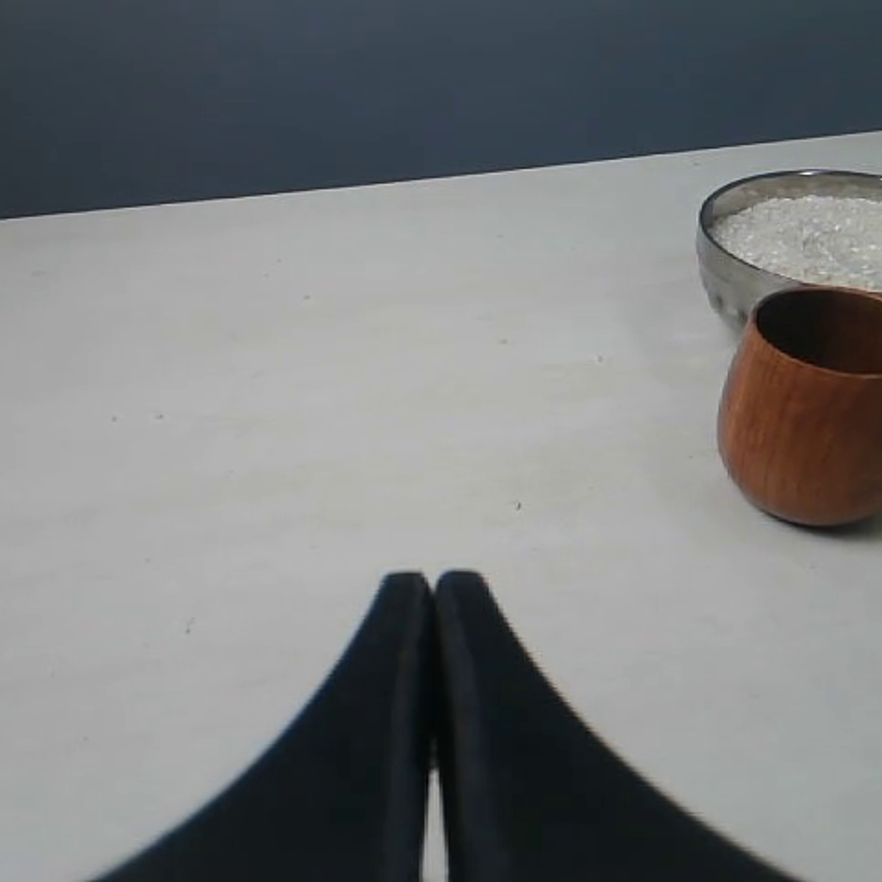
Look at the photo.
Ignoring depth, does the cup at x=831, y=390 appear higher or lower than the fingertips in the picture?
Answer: The cup at x=831, y=390 is higher in the picture.
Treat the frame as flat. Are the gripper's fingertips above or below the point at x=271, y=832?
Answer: The gripper's fingertips appear above the point at x=271, y=832 in the frame.
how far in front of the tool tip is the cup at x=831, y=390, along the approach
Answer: Estimated 19.5 cm.
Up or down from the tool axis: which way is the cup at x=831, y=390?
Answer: The gripper should go down.
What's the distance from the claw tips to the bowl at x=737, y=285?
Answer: 34.0 cm, roughly.
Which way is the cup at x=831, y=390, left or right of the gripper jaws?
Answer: My answer: right.
